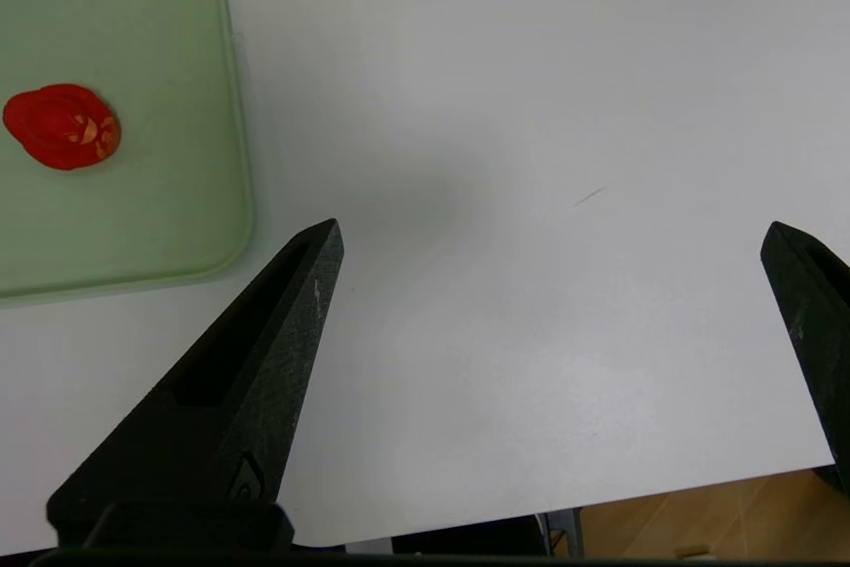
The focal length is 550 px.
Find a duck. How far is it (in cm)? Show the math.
Location: (60, 124)
Opposite edges: (51, 85), (73, 169)
Size in pixels = sqrt((73 - 51)^2 + (169 - 85)^2) = 87 px
Physical size ≈ 4.6 cm
Depth = focal length * physical size / size in pixels = 550 * 4.6 / 87 = 29.1 cm
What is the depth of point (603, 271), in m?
0.341
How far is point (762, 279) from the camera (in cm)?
34.9
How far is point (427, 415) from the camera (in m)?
0.332
